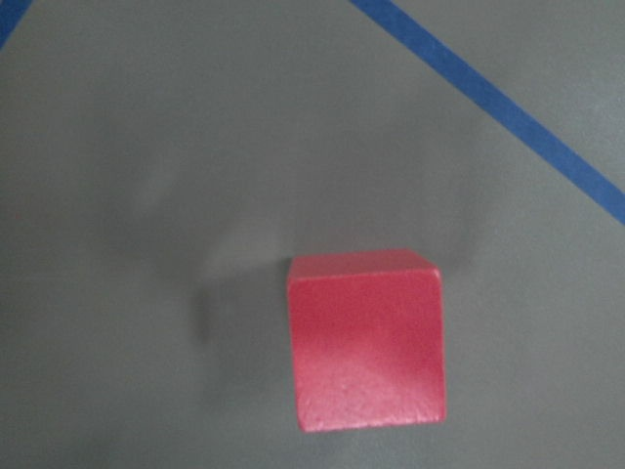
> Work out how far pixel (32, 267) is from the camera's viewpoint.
Maybe 18.9 centimetres.
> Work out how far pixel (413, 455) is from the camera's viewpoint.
Maybe 19.8 centimetres.
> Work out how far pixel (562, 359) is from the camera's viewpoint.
Maybe 19.4 centimetres.
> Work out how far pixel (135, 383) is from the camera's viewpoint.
Maybe 19.5 centimetres.
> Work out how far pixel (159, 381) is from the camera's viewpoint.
Maybe 19.5 centimetres.
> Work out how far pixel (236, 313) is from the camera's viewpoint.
Maybe 19.2 centimetres.
